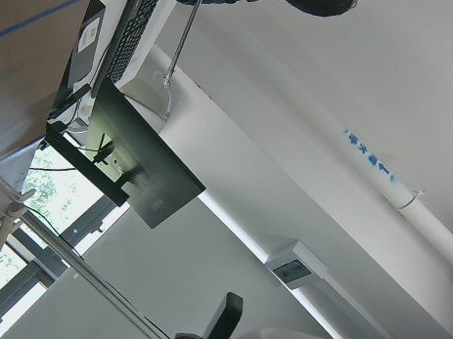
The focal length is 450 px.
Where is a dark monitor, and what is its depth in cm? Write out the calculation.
Location: (134, 156)
Edge pixels: (93, 112), (178, 208)
Apparent size = √((178 − 93)² + (208 − 112)²) = 128 px
Actual size ≈ 30.9 cm
Distance from the camera = focal length × actual size / apparent size = 450 × 30.9 / 128 = 108.6 cm
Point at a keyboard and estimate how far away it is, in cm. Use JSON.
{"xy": [138, 10], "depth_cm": 116.3}
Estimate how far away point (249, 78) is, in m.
2.455
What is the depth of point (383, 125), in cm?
264.9
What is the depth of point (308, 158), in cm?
242.4
